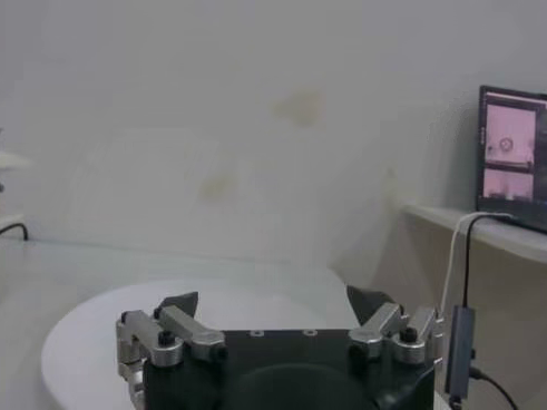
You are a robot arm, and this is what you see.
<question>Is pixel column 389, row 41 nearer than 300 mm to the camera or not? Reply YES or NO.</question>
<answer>NO</answer>
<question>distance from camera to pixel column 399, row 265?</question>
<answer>823 mm</answer>
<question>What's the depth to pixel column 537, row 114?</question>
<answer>772 mm</answer>
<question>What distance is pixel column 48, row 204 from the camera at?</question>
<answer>696 mm</answer>
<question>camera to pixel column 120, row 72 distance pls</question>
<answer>685 mm</answer>
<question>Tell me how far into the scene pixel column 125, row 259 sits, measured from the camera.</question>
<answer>673 mm</answer>
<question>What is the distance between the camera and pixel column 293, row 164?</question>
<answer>751 mm</answer>
